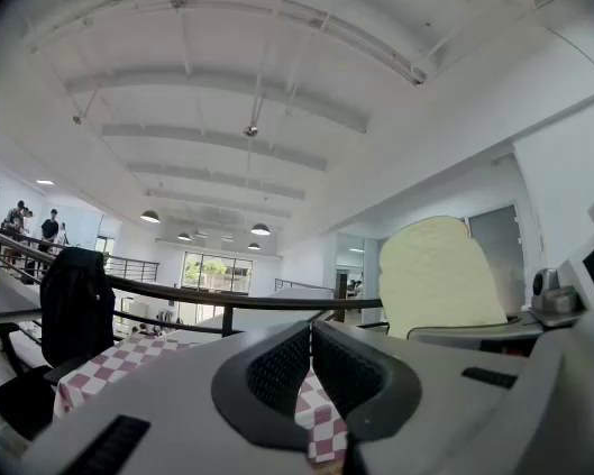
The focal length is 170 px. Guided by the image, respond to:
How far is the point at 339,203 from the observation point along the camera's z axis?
9.652 ft

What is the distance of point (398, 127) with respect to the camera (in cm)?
171.3

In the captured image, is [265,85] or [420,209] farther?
[420,209]

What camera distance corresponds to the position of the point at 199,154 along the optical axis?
3.406 meters

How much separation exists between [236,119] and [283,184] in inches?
81.98

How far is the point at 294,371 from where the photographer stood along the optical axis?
0.080 m

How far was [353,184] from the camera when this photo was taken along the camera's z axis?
8.544 ft

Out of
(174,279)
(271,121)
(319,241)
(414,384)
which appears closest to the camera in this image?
(414,384)

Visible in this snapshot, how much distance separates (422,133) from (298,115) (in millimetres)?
1876

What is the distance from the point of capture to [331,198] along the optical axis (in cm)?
327.6

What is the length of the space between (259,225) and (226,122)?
2.410 meters

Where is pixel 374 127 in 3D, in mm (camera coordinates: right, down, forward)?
(1163, -1708, 2178)

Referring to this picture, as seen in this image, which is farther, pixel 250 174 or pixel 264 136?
pixel 250 174

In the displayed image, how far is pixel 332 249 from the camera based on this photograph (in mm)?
3755

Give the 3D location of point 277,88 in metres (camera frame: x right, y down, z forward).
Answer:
(-0.305, -2.110, 1.943)

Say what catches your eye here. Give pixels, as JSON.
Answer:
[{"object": "slice", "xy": [440, 275]}]

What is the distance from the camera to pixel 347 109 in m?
2.136

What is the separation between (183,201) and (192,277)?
9.440ft
